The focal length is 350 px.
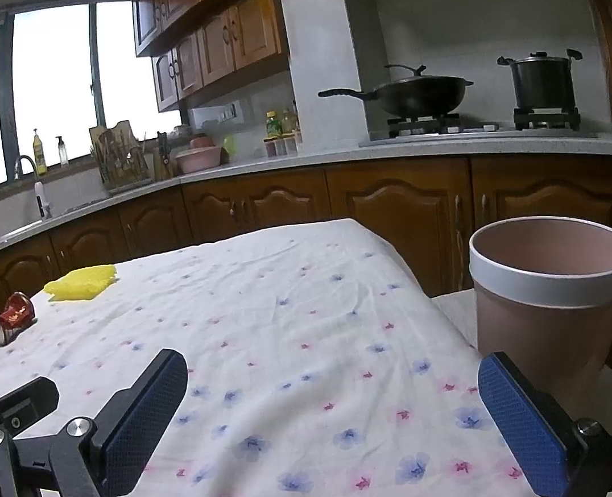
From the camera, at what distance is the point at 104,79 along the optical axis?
1.87 metres

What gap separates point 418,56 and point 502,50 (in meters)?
0.36

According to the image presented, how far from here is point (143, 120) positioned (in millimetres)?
2098

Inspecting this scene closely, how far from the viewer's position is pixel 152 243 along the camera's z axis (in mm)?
1545

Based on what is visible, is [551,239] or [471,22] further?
[471,22]

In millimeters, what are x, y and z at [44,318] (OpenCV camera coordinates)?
(-419, 108, 434)

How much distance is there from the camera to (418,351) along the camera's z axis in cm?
23.7

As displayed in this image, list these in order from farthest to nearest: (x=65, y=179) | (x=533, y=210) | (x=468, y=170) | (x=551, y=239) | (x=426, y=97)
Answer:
(x=65, y=179) > (x=426, y=97) > (x=468, y=170) > (x=533, y=210) > (x=551, y=239)

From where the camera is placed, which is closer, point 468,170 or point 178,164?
point 468,170

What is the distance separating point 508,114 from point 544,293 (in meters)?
1.16

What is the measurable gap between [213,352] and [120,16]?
2.65 meters

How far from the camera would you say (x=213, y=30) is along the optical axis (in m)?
1.54

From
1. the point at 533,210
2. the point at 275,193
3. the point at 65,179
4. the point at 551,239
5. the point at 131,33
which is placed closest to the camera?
the point at 551,239

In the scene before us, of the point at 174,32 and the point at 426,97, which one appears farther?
the point at 174,32

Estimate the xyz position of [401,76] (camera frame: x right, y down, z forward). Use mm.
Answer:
(391, -722, 1298)

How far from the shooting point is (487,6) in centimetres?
96.8

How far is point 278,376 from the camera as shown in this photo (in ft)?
0.79

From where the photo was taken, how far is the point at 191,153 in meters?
2.03

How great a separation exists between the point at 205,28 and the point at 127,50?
0.81 meters

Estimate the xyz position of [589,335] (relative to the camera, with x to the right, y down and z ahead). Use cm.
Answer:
(26.7, 8.3, 24.3)

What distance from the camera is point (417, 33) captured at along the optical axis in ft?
3.95

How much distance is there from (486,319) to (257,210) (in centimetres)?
109.5

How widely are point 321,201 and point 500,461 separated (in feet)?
3.37
